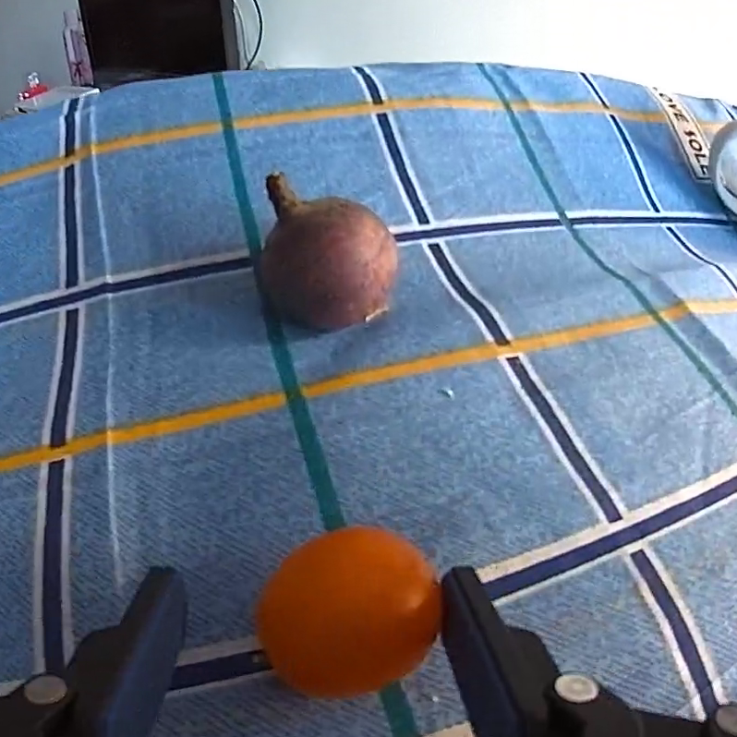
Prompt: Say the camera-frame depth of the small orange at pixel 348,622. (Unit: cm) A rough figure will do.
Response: Roughly 10 cm.

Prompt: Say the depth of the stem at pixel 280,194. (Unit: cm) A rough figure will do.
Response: Roughly 17 cm.

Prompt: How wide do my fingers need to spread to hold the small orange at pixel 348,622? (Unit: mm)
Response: Roughly 37 mm.

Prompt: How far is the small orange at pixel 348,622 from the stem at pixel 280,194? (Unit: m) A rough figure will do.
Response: Roughly 0.13 m.

